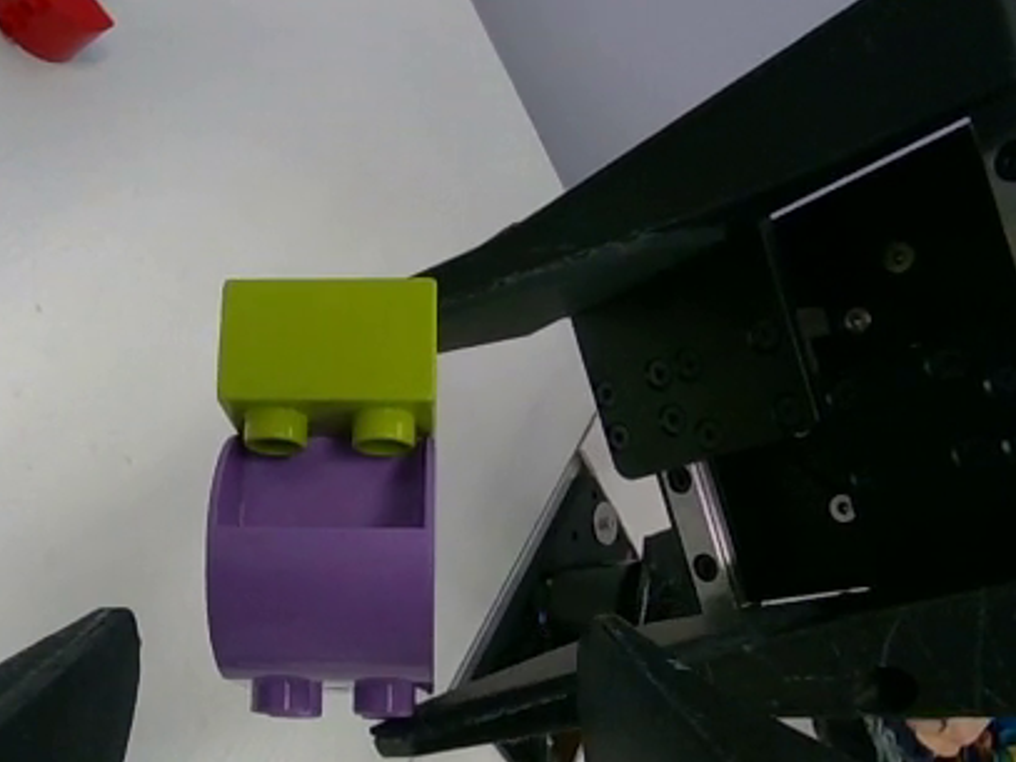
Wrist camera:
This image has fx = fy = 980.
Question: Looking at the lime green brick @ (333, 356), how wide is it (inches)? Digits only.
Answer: 1.2

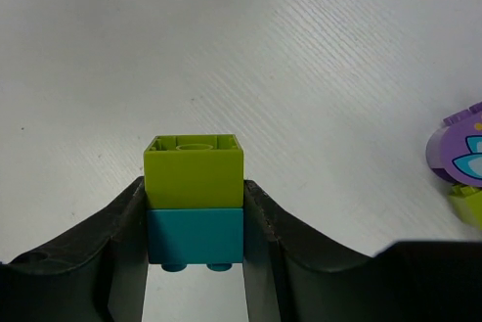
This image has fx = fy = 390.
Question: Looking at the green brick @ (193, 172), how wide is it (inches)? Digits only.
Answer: 1.3

